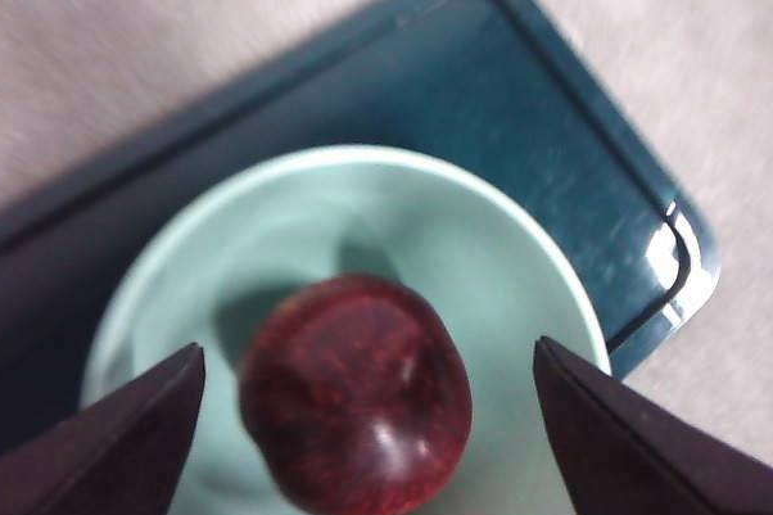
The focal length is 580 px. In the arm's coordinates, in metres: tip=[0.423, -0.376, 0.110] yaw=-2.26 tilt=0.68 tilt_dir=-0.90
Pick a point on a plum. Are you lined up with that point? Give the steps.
Plum: pixel (358, 393)
Going straight down, the gripper lands at: (366, 360)
Error right in the picture ≈ -0.002 m
Error up in the picture ≈ -0.007 m
Picture right, in the arm's axes = (cos(yaw), sin(yaw)) = (cos(-2.26), sin(-2.26)) = (-0.636, -0.772)
Picture up, in the arm's axes = (-sin(yaw), cos(yaw)) = (0.772, -0.636)
Move = error right × picture right + error up × picture up = -0.002 × (-0.636, -0.772) + (-0.007) × (0.772, -0.636) = (-0.004, 0.006) m
Goal = tip + move = (0.423, -0.376) + (-0.004, 0.006) = (0.419, -0.370) m
Length of the move = √((-0.004)² + 0.006²) = 0.007 m
Lined up (within 0.02 m)? 0.007 < 0.02, so yes
